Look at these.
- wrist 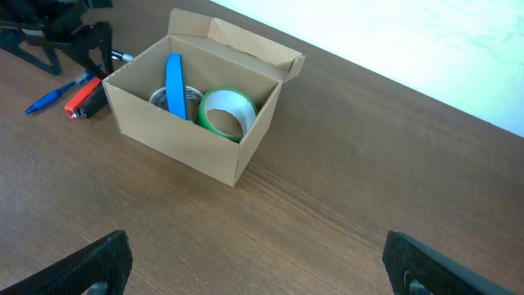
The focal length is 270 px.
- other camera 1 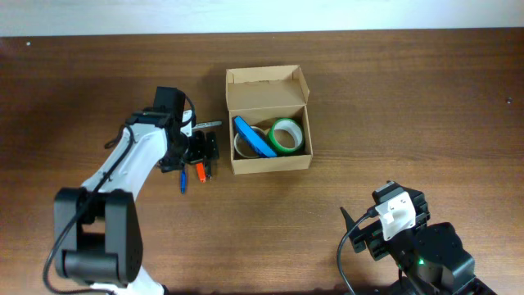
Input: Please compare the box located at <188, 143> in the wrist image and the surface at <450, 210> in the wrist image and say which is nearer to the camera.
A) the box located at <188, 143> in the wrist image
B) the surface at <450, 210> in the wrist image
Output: A) the box located at <188, 143> in the wrist image
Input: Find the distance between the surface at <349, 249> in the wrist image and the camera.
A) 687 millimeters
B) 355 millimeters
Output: B) 355 millimeters
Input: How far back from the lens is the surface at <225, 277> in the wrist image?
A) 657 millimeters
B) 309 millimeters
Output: B) 309 millimeters
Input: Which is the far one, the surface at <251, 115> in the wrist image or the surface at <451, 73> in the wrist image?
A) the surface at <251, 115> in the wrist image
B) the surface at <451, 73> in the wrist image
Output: B) the surface at <451, 73> in the wrist image
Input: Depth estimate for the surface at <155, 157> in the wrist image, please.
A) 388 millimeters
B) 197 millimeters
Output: A) 388 millimeters
